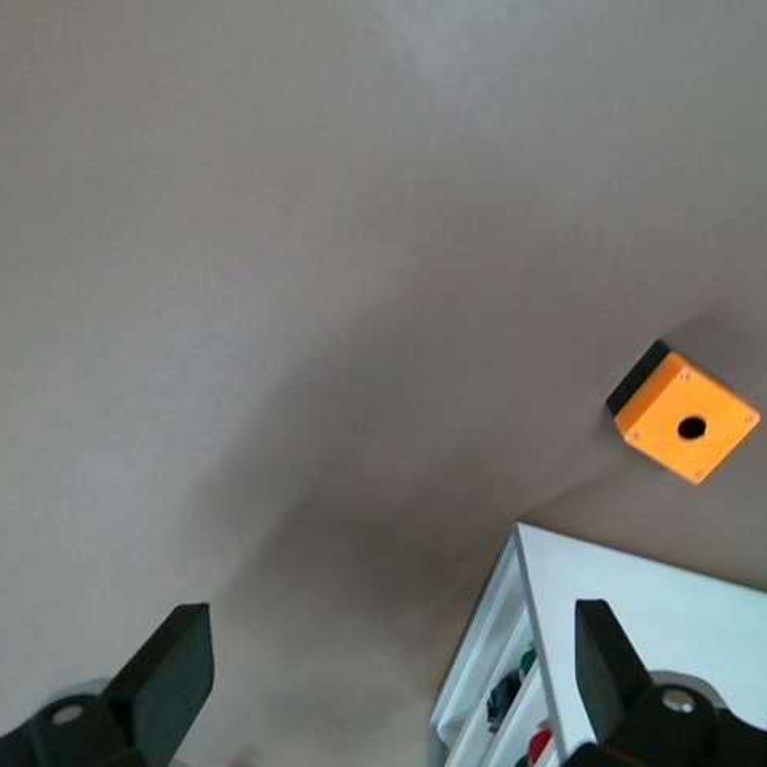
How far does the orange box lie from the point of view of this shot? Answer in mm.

~459 mm

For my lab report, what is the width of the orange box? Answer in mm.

~96 mm

